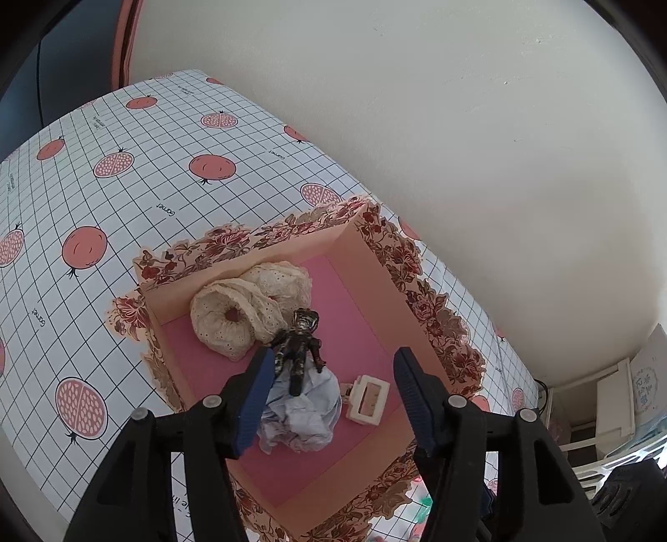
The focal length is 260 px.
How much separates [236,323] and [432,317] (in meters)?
0.19

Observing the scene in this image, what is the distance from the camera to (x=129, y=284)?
20.7 cm

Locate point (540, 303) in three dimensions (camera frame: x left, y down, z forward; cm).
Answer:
(-45.8, 3.7, 42.5)

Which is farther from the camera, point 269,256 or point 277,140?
point 277,140

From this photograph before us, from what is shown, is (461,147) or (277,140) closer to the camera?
(461,147)

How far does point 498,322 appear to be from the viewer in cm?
51.8

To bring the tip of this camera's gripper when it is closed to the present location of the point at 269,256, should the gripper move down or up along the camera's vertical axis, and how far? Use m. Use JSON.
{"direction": "up", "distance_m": 0.063}

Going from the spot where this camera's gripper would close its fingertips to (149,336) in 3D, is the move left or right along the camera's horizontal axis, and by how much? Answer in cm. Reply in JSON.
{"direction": "left", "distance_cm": 10.8}

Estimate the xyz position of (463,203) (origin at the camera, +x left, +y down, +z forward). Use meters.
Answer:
(-0.247, -0.156, 0.419)

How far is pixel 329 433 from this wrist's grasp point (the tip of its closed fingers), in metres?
0.10

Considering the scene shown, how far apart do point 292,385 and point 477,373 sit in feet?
0.59

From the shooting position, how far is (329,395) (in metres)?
0.21

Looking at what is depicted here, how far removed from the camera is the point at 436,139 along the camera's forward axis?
37.2cm

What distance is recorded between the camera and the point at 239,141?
363 millimetres

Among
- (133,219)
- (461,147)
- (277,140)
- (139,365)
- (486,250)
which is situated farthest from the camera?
(486,250)

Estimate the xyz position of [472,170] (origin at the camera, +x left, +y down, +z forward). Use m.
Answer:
(-0.249, -0.206, 0.370)

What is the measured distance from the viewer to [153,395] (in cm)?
17.9

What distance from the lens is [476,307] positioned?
0.45m

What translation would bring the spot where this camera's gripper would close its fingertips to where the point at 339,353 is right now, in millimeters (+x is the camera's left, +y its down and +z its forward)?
(-8, 41, 152)

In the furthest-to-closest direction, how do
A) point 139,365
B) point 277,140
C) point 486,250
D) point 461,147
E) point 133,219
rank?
point 486,250 → point 277,140 → point 461,147 → point 133,219 → point 139,365

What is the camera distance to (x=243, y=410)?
0.07 meters

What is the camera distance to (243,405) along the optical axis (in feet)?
0.25

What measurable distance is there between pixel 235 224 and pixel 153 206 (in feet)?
0.38

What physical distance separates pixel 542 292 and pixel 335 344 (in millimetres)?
465

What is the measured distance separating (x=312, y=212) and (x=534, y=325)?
578mm

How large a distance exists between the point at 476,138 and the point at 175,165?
1.575 ft

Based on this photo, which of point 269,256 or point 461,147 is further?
point 461,147
